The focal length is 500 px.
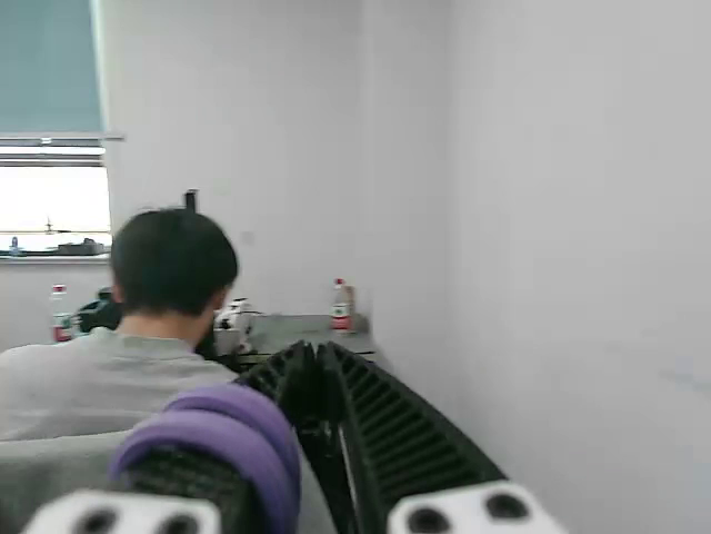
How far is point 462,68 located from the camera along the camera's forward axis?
1604 millimetres

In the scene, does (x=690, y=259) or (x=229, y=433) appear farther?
(x=690, y=259)

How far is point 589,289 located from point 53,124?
76.90 inches

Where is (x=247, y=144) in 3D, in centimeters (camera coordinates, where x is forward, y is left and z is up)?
(194.1, 39.0, 45.7)

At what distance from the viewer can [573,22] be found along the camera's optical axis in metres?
0.962

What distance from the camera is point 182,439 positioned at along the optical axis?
9.0 cm

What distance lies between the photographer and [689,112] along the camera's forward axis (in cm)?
66.8

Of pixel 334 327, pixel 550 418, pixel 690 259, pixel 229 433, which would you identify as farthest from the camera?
pixel 334 327

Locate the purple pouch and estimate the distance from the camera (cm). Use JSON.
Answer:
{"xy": [223, 427], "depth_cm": 9.2}

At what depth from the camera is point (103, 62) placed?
1916 mm

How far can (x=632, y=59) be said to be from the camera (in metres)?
0.786

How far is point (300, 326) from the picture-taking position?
1.917 metres

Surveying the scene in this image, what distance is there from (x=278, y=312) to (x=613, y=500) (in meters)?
1.418

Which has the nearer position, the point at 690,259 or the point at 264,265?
the point at 690,259

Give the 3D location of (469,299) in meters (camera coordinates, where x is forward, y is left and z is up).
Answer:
(1.512, -0.365, -0.113)

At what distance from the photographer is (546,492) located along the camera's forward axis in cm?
102.9

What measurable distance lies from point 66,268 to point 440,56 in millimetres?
1620

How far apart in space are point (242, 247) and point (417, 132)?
80.5 cm
